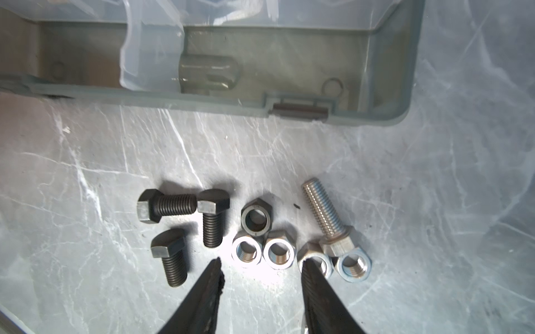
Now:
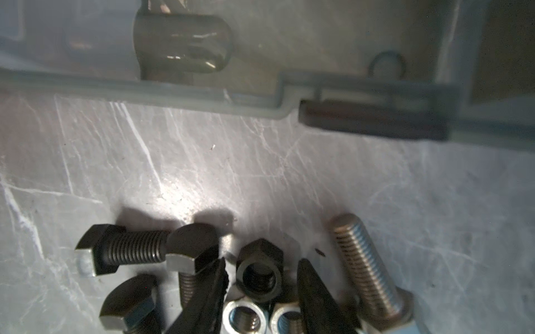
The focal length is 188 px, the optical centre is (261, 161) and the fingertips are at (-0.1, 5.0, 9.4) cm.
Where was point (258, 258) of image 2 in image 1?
[255, 207]
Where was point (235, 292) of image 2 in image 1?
[239, 233]
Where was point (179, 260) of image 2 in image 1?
[205, 205]
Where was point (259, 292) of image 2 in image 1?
[256, 231]
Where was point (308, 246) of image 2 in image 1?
[289, 202]
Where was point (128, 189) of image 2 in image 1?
[167, 167]
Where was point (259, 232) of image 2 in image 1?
[256, 194]
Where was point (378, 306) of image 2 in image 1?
[330, 231]
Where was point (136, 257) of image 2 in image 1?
[175, 209]
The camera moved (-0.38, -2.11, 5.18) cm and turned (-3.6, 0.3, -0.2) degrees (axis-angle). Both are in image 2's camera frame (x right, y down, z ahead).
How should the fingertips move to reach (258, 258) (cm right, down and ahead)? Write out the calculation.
Same point in image 1: (255, 207)
Lens distortion: small
With the camera's turn undone = (255, 207) rotated by (3.6, -0.3, 0.2) degrees = (254, 195)
Parallax in y = 195 - 258 = -63 px
Pixels from centre = 195 - 161 = 34 px
Depth = (focal length × move down - pixels from centre × move ahead) / parallax = (188 × (-2.11) - 34 × 5.18) / (-63) = (-396.68 - 176.12) / (-63) = -572.8 / (-63) = 9.1 cm
Right of the camera ≈ -0.1 cm
Down from the camera ≈ 4.4 cm
Offset = (right, down, depth) - fingertips = (-0.1, 4.4, 9.1) - (-0.1, 5.0, 9.4) = (0.0, -0.6, -0.3) cm
If I closed now, would that point be between the fingertips? yes
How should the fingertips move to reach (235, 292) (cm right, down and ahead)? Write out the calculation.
Same point in image 1: (239, 233)
Lens distortion: small
With the camera's turn undone = (239, 233) rotated by (3.6, -0.3, 0.2) degrees = (238, 220)
Parallax in y = 220 - 292 = -72 px
Pixels from centre = 220 - 161 = 59 px
Depth = (focal length × move down - pixels from centre × move ahead) / parallax = (188 × (-2.11) - 59 × 5.18) / (-72) = (-396.68 - 305.62) / (-72) = -702.3 / (-72) = 9.8 cm
Right of the camera ≈ -1.4 cm
Down from the camera ≈ 6.4 cm
Offset = (right, down, depth) - fingertips = (-1.4, 6.4, 9.8) - (-0.1, 5.0, 9.4) = (-1.3, 1.4, 0.4) cm
If I closed now, would that point be between the fingertips? maybe
